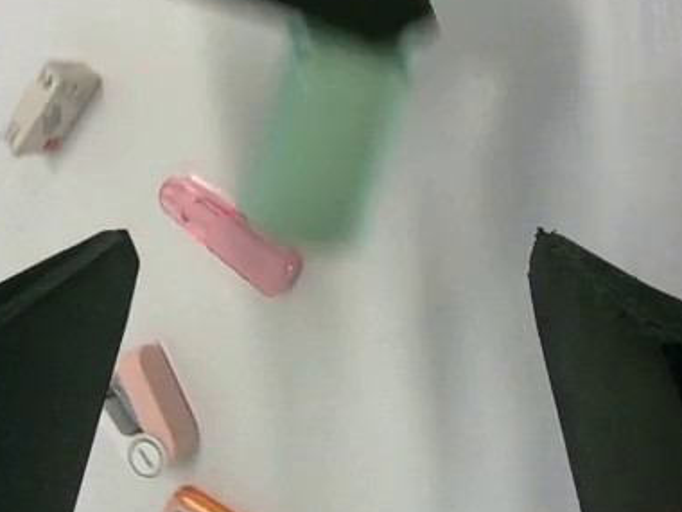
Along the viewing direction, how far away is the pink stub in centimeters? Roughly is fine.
36 centimetres
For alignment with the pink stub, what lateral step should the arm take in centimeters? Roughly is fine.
left 8 centimetres
